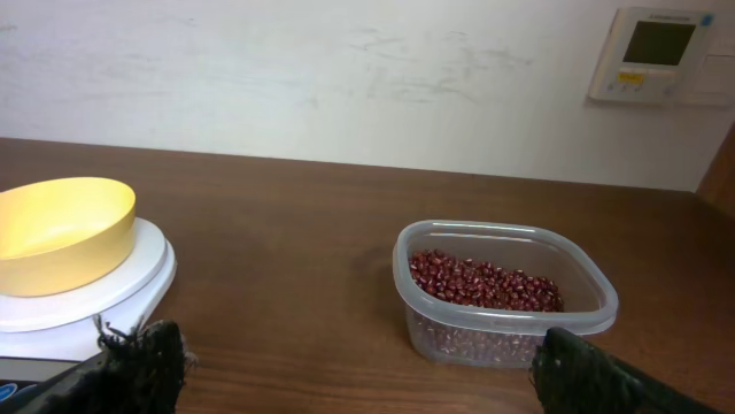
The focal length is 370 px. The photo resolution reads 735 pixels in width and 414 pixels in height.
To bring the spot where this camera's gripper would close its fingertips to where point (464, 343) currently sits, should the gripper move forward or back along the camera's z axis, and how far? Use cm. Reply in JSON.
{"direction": "forward", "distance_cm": 17.3}

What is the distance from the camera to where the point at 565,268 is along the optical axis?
1.055 ft

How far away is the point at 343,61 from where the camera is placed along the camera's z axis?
553mm

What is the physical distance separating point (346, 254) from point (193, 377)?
0.626ft

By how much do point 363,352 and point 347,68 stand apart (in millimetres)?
414

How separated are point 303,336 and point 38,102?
61.3 centimetres

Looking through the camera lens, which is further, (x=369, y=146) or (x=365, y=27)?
(x=369, y=146)

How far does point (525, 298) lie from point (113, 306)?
0.330 metres

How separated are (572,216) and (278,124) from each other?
1.531 feet

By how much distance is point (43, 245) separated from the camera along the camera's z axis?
31.7cm

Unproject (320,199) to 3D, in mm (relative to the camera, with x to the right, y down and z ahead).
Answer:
(-60, -9, 521)

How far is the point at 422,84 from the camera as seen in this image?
1.859 ft

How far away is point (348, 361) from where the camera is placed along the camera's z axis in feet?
0.957

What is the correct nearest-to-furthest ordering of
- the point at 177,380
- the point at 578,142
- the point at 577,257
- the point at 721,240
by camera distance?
the point at 177,380 < the point at 577,257 < the point at 721,240 < the point at 578,142

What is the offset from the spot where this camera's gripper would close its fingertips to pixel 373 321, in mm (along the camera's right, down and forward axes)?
(9, 67, 235)

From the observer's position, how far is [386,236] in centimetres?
45.1

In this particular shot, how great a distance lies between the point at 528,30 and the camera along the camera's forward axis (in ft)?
1.728

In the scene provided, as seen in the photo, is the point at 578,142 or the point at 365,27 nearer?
the point at 365,27

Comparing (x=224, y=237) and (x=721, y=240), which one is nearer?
(x=224, y=237)

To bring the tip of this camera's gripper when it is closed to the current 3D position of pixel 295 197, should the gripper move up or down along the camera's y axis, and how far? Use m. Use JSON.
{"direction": "up", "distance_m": 0.047}

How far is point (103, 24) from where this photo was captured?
53.3 cm

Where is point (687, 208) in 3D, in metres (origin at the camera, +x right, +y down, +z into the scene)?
(0.512, 0.004, 0.585)

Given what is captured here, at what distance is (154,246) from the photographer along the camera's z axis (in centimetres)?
33.7

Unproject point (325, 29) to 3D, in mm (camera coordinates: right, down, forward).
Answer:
(-55, -253, 532)

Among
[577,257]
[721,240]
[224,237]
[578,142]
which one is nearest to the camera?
[577,257]

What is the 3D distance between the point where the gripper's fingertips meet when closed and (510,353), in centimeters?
22.0

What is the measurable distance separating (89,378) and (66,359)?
253mm
